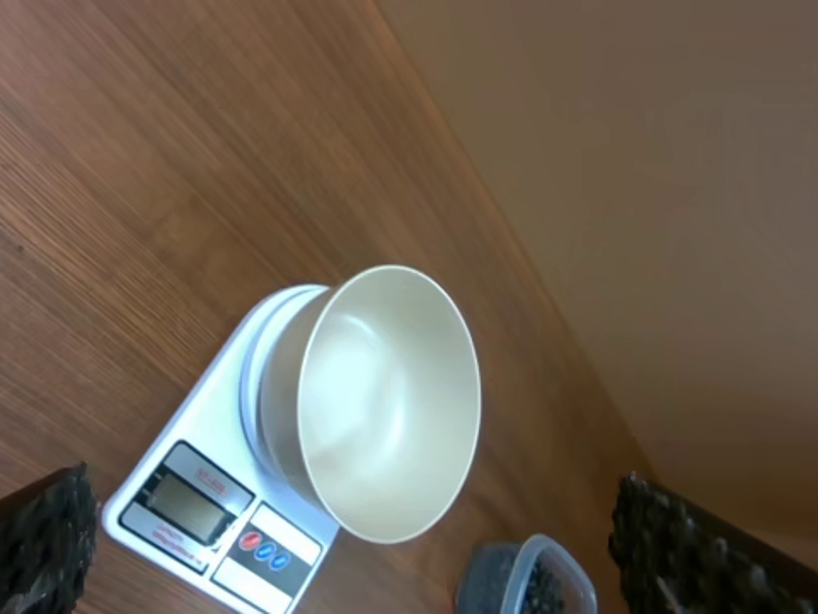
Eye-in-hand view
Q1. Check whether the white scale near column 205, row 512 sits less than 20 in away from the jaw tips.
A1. Yes.

